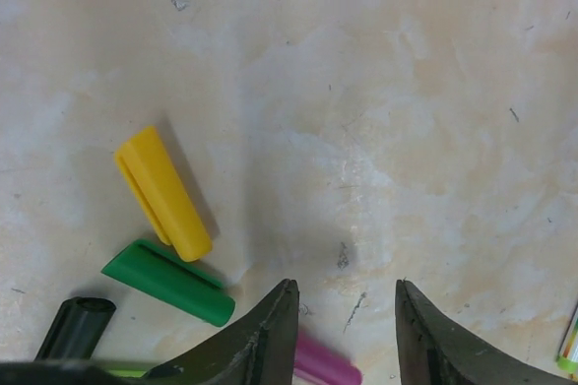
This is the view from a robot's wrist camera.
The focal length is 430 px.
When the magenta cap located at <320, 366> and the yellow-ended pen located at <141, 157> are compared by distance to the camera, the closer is the yellow-ended pen.
